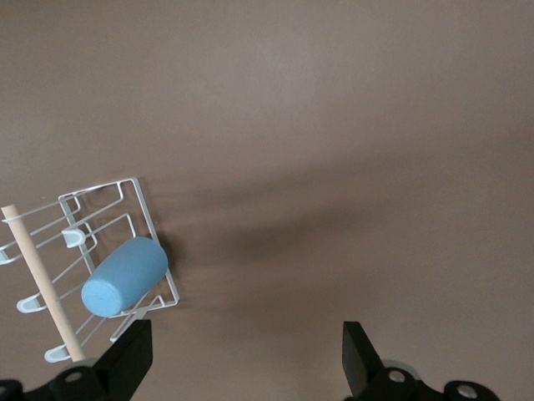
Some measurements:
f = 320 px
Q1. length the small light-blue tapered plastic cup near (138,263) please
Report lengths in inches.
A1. 5.4

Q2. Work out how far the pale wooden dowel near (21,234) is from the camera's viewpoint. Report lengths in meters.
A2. 0.355

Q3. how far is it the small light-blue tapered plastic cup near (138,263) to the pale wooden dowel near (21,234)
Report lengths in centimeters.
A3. 14.2

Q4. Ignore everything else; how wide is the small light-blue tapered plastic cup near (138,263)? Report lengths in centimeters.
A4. 7.3

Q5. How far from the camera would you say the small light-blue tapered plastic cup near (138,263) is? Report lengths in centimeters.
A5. 45.3

